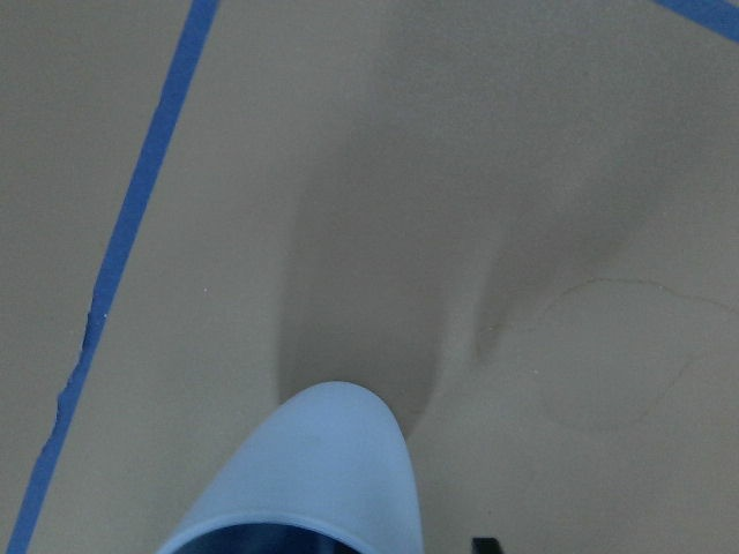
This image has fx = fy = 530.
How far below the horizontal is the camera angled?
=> approx. 75 deg
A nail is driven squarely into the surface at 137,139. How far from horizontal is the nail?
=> approx. 90 deg
